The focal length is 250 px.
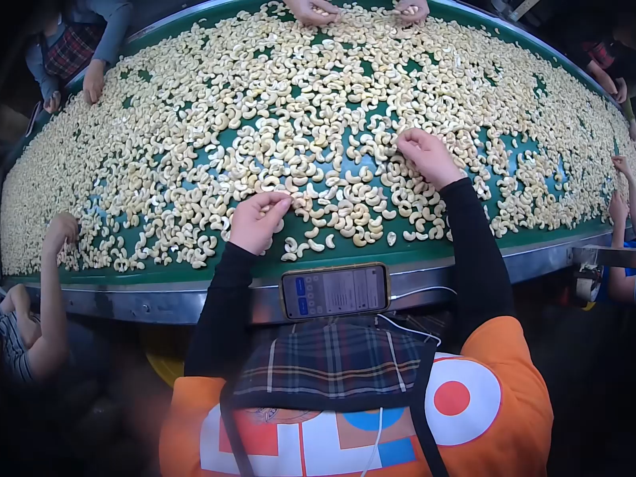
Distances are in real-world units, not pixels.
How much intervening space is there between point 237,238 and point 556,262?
0.68 meters

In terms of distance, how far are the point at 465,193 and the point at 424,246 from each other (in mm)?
122

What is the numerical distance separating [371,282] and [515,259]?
0.984 feet

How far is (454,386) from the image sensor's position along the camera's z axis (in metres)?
0.16

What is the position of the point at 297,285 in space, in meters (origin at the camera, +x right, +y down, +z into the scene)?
(-0.030, 0.068, 0.353)

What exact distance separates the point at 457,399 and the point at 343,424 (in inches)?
4.09

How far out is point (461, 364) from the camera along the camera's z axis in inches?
6.98

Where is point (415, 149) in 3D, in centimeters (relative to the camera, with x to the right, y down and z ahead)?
(14.4, -13.6, 33.3)

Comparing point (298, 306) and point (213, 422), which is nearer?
point (213, 422)

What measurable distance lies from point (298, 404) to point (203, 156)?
404mm

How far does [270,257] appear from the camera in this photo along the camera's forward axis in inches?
15.36

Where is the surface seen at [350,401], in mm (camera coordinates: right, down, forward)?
(25, 142, 178)

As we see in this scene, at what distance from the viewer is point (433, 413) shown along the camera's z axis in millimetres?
152

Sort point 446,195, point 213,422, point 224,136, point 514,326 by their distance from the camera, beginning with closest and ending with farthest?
point 213,422 < point 514,326 < point 446,195 < point 224,136

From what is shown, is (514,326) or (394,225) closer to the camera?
(514,326)

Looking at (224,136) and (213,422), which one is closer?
(213,422)

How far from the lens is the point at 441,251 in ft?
1.31

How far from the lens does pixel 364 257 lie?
393 mm

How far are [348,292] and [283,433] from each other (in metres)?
0.23

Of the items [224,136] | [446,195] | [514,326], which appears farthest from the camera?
[224,136]

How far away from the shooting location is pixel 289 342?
0.24 meters

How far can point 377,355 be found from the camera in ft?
0.69

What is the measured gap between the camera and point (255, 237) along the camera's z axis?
320 mm
